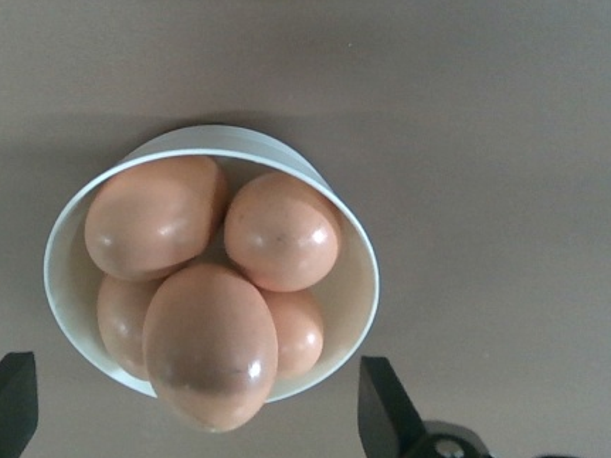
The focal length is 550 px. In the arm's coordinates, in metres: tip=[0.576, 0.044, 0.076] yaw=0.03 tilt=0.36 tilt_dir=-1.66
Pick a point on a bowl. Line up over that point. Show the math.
Bowl: at (247, 153)
Where the gripper would land: (205, 362)
Offset right in the picture: about 0.013 m
Offset up in the picture: about 0.054 m
Picture right, in the arm's axes = (cos(yaw), sin(yaw)) = (cos(0.03), sin(0.03)) = (1.000, 0.030)
Picture up, in the arm's axes = (-sin(yaw), cos(yaw)) = (-0.030, 1.000)
Move = offset right * picture right + offset up * picture up = 0.013 * (1.000, 0.030) + 0.054 * (-0.030, 1.000) = (0.011, 0.054) m
Target = tip + move = (0.576, 0.044) + (0.011, 0.054) = (0.587, 0.098) m
Length of the move = sqrt(0.011^2 + 0.054^2) = 0.055 m
Lined up already (within 0.02 m)? 0.055 >= 0.02, so no
